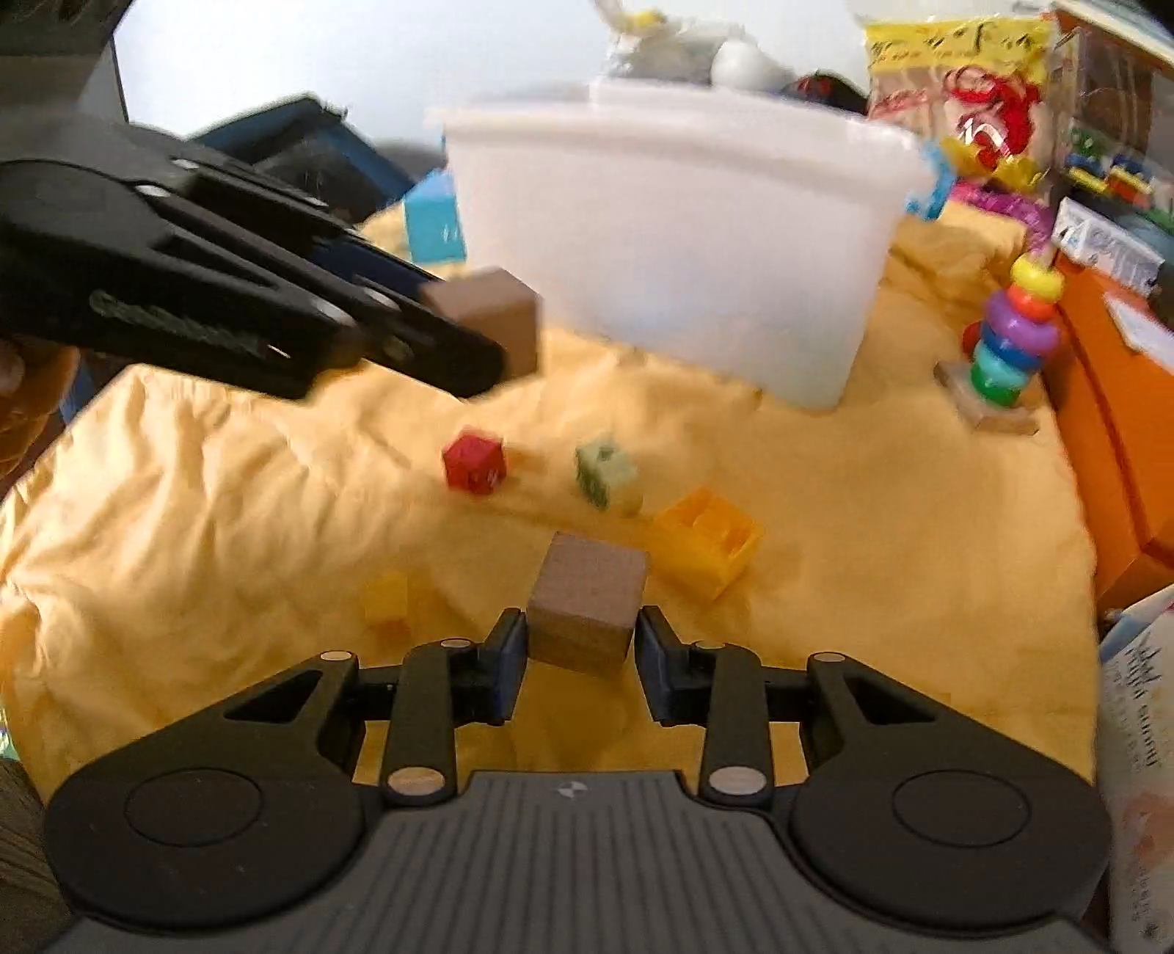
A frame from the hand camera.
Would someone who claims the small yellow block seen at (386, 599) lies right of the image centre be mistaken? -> Yes
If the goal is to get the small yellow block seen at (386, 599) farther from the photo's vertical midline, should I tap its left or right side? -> Right
